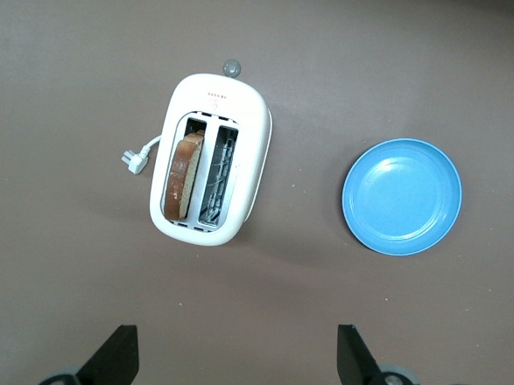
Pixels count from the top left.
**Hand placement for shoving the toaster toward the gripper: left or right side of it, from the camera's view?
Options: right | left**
left

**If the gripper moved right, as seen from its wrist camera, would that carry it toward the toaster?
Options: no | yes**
no

